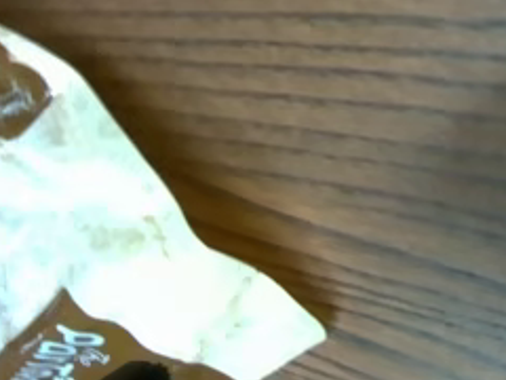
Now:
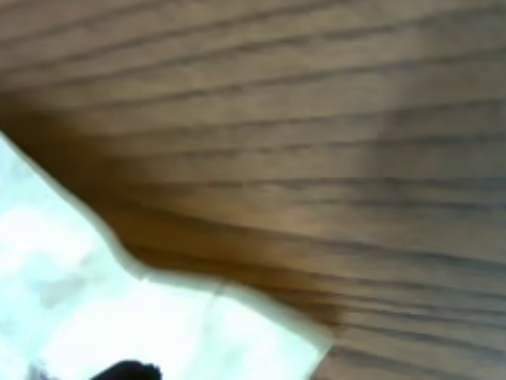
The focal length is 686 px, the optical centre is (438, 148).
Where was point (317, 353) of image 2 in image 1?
[324, 336]
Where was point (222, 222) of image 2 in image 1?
[271, 208]
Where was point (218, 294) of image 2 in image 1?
[258, 272]
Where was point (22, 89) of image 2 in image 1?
[110, 56]
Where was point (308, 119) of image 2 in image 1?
[378, 139]
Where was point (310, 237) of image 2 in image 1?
[350, 236]
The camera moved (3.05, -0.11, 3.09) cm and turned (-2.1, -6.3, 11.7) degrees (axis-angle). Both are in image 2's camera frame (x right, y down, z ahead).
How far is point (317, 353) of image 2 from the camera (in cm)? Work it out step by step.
In image 1: (324, 336)
Lens distortion: small
Without the rotation = (324, 336) rotated by (2.1, 6.3, -11.7) degrees = (438, 319)
Disparity in x = 438 - 317 = 121 px
Pixels from centre = 438 - 438 = 0 px
Depth = (focal length · move right - pixels from centre · move ahead) / disparity = (686 · 3.05 - 0 · 3.09) / 121 = (2092.3 - 0) / 121 = 2092.3 / 121 = 17.3 cm
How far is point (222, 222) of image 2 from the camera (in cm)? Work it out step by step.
In image 1: (271, 208)
Lens distortion: small
Without the rotation = (271, 208) rotated by (2.1, 6.3, -11.7) degrees = (362, 206)
Disparity in x = 362 - 222 = 140 px
Pixels from centre = 362 - 438 = -76 px
Depth = (focal length · move right - pixels from centre · move ahead) / disparity = (686 · 3.05 - (-76) · 3.09) / 140 = (2092.3 - (-234.84)) / 140 = 2327.14 / 140 = 16.6 cm
